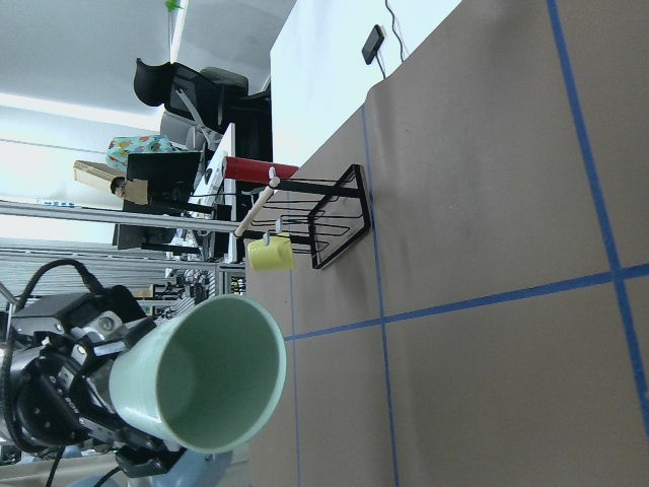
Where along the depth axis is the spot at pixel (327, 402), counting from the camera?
It's 0.943m away.

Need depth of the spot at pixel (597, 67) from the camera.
0.448m, roughly.

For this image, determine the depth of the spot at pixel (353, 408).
Depth: 0.843m.

